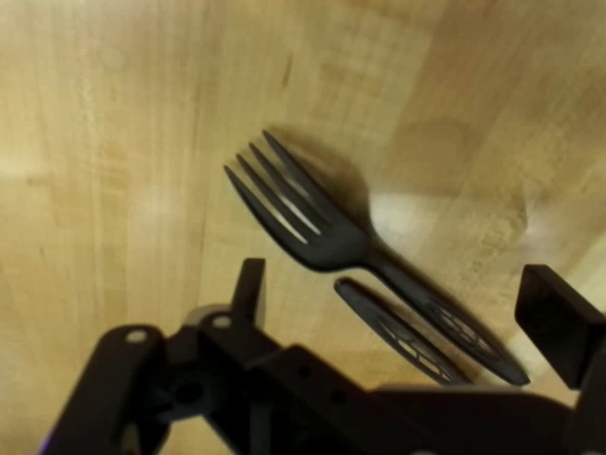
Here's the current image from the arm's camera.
The segment joining the surface at [152, 134] and the surface at [339, 225] has a length of 2.5in.
The distance between the lens and the surface at [305, 337] is 7.8in.
The surface at [46, 98] is at a depth of 5.1in.
The estimated depth of the surface at [279, 244] from the camera is 6.3in.
